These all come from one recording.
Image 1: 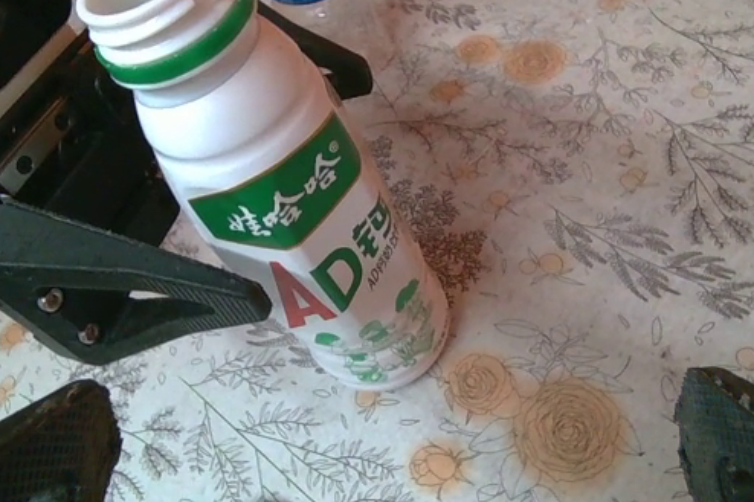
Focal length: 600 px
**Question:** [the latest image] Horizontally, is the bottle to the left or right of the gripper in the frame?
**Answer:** Left.

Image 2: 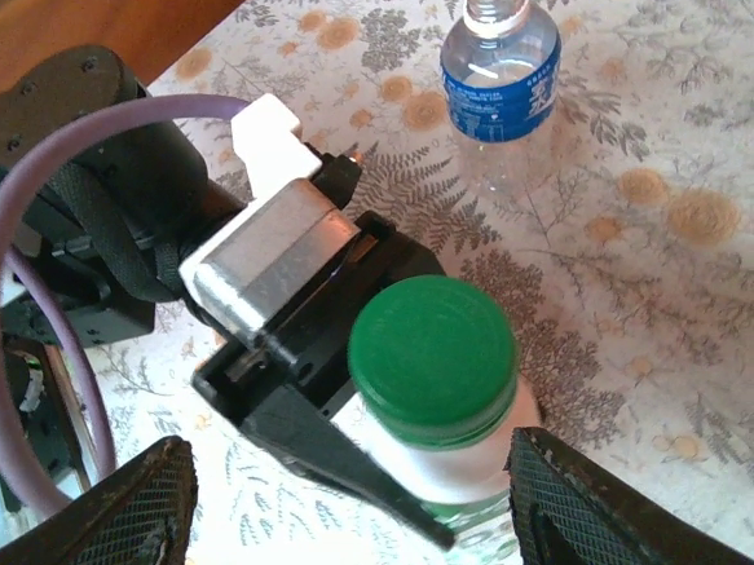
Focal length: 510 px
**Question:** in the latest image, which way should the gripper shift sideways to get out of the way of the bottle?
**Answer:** Left.

